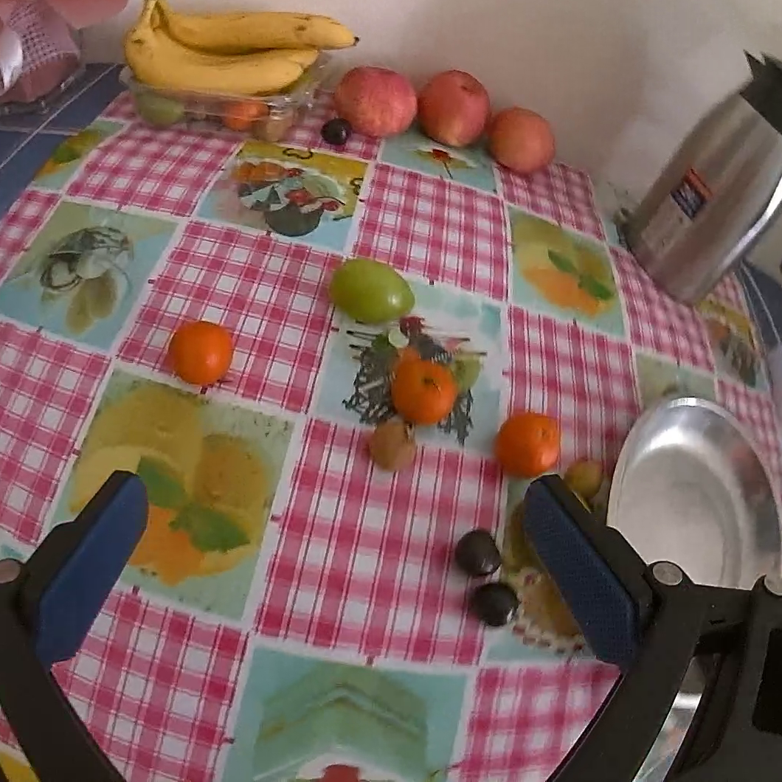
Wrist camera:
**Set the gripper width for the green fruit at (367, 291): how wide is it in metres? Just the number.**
0.049

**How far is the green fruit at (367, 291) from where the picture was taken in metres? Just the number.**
0.269

